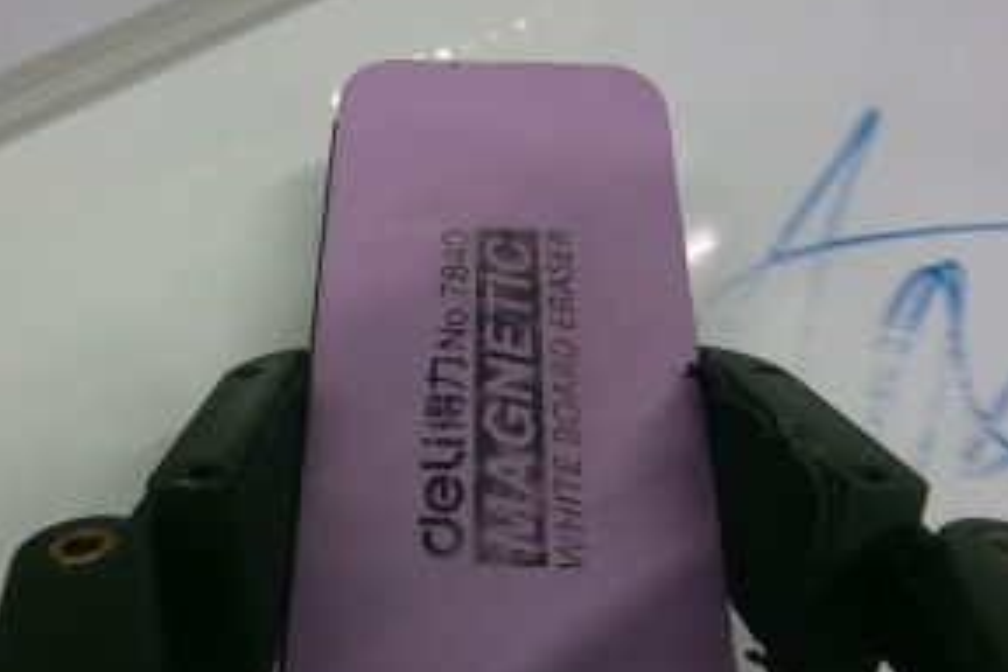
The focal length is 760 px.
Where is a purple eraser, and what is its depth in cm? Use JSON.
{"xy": [512, 670], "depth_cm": 7.6}
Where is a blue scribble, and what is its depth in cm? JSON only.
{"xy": [929, 299], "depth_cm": 13.3}
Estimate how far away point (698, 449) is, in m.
0.085
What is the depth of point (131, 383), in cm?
13.3
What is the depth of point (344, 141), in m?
0.101
